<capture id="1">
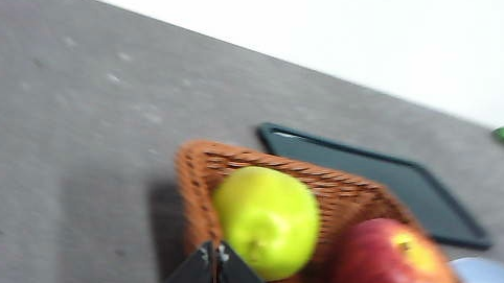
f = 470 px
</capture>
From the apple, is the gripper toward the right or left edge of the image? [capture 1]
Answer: left
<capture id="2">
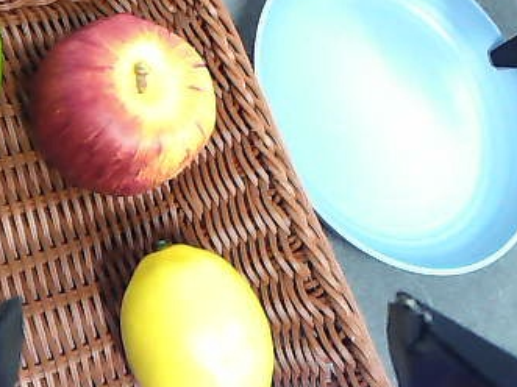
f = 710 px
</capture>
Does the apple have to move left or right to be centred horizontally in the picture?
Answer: right
